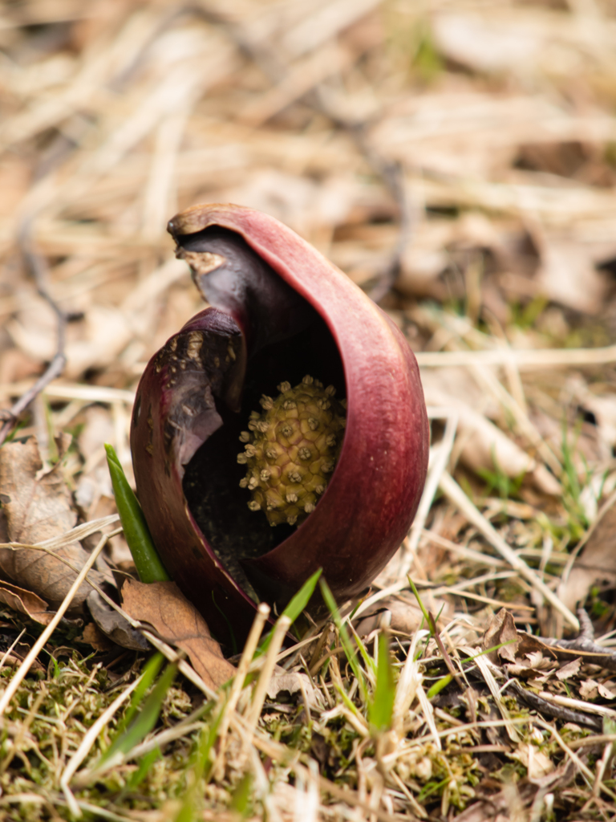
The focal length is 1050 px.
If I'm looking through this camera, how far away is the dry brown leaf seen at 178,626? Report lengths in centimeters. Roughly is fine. Looks like 26 centimeters.
